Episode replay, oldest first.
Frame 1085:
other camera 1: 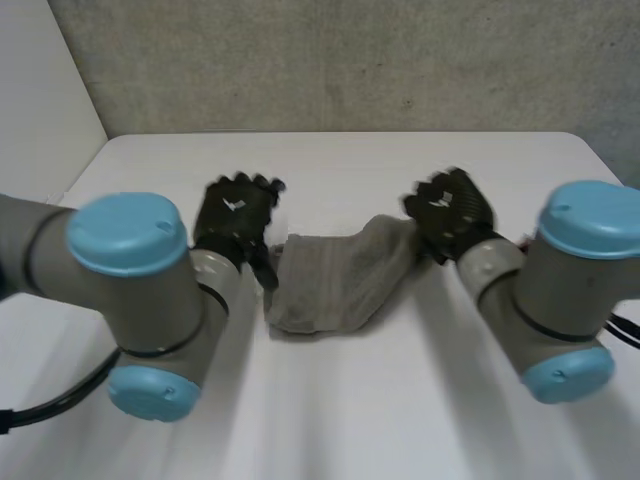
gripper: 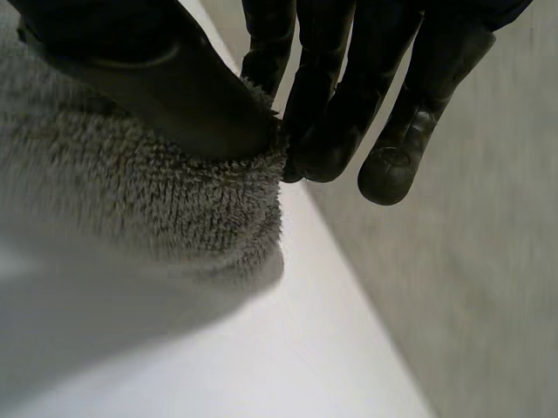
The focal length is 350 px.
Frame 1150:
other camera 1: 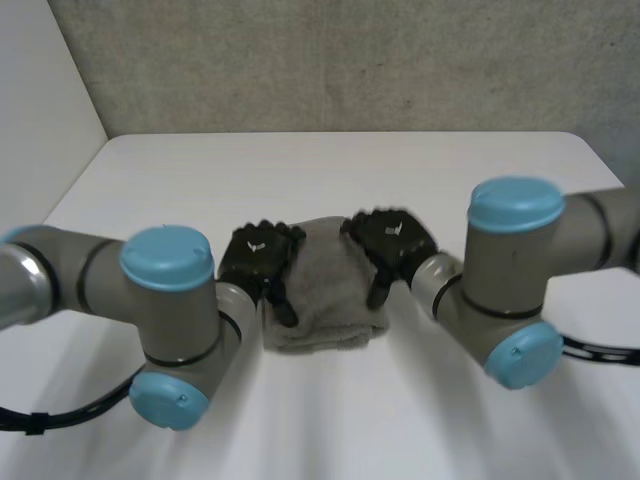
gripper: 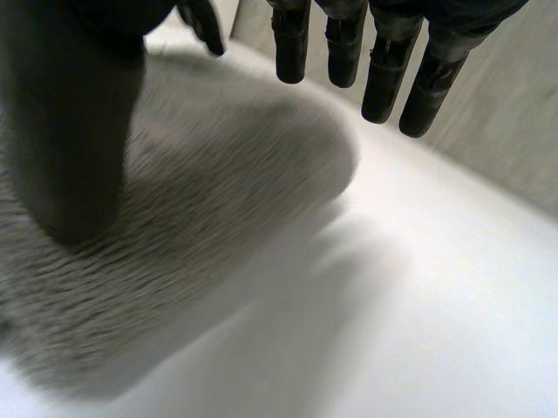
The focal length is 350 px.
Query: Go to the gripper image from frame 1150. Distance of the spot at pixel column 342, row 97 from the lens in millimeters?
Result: About 691 mm.
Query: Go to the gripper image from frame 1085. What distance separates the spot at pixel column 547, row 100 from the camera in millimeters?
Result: About 505 mm.
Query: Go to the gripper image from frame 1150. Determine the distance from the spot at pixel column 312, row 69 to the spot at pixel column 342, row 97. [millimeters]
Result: About 99 mm.
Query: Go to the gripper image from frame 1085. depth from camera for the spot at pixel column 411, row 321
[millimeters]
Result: About 592 mm.
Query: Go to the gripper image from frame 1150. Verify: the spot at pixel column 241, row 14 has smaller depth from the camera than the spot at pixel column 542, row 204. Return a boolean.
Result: False
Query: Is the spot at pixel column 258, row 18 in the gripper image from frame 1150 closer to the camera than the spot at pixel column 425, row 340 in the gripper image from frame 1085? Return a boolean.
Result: False
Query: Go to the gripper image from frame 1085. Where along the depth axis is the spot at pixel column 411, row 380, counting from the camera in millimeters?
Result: About 592 mm.
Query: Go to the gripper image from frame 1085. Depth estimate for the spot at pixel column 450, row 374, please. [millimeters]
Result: About 565 mm.
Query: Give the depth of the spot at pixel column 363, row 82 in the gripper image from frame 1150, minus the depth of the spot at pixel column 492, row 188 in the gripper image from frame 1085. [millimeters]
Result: 122 mm.
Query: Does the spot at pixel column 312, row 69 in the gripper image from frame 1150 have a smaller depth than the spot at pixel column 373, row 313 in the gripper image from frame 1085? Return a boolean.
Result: False
